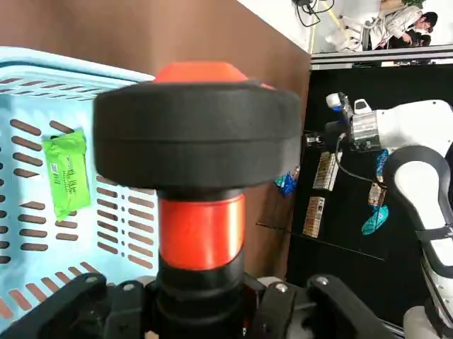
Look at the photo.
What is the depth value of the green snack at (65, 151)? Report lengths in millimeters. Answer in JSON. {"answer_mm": 391}
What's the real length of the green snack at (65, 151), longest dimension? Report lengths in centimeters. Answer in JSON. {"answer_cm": 11.4}
